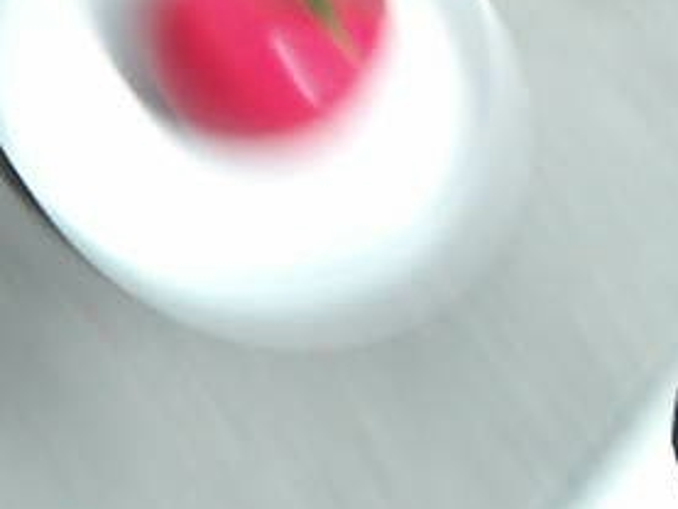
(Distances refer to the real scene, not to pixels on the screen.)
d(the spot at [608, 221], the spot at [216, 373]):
16.6 cm
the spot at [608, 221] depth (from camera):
42.2 cm
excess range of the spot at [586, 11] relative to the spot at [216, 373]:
10.7 cm
